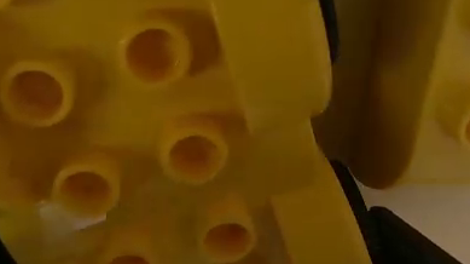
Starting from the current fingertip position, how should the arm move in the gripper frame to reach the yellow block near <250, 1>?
Right 0.5 centimeters, up 5.6 centimeters, back 2.0 centimeters
